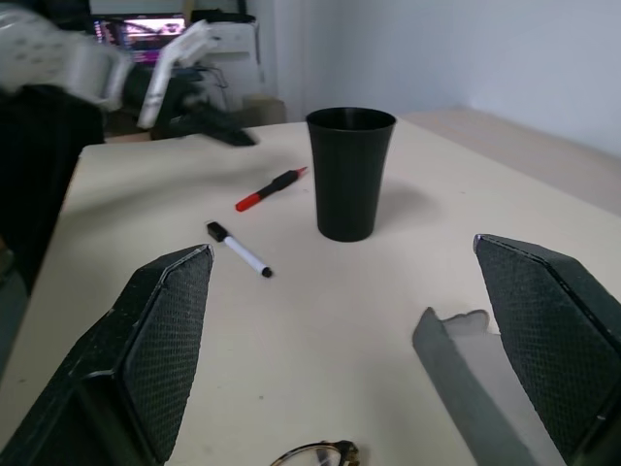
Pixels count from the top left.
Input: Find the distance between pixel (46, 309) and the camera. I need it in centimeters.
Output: 30.9
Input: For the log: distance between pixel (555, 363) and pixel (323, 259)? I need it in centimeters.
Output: 29.3
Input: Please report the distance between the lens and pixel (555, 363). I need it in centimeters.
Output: 7.0
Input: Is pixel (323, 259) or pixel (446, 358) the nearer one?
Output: pixel (446, 358)
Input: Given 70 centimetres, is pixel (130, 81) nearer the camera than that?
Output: yes
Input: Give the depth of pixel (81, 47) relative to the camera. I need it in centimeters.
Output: 36.6
